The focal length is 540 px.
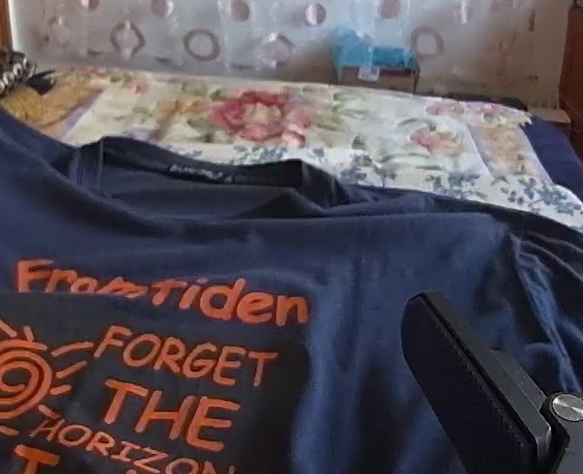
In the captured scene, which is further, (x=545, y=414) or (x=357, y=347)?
(x=357, y=347)

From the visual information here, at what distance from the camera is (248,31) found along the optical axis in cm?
205.0

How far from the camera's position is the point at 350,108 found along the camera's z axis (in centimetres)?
136.3

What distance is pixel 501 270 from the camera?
36.6 centimetres

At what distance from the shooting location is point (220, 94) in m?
1.41

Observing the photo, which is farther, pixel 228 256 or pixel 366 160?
pixel 366 160

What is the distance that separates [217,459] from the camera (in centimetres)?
23.8

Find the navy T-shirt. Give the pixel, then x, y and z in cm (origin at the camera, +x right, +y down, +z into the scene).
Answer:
(283,255), at (-0.6, 1.3, 37.5)

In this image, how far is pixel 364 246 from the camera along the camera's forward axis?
0.39 meters

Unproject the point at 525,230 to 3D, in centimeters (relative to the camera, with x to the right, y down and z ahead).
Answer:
(19.5, 0.2, 41.6)

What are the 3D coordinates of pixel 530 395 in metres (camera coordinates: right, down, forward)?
(0.041, 0.028, 0.082)

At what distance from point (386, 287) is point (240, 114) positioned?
3.354ft

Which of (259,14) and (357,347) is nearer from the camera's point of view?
(357,347)

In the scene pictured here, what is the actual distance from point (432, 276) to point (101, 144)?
308 millimetres

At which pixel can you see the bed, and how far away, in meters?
(370,116), 1.339 meters

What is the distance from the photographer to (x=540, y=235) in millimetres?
406

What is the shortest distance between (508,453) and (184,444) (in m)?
0.20

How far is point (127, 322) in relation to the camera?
309 millimetres

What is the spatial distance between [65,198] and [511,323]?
33.8 centimetres
